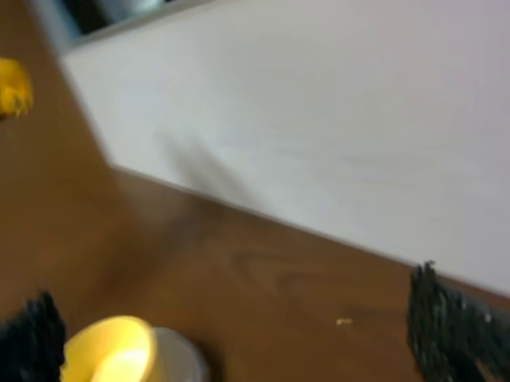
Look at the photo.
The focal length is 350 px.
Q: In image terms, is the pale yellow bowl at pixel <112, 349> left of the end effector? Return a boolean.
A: True
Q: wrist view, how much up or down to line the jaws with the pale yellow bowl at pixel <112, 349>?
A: In the wrist view, the vertical jog that puts the tool tip in line with the pale yellow bowl at pixel <112, 349> is 262 millimetres down.
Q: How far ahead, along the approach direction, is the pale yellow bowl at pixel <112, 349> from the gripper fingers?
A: Along where the gripper points, the separation between its tips and the pale yellow bowl at pixel <112, 349> is 216 millimetres.
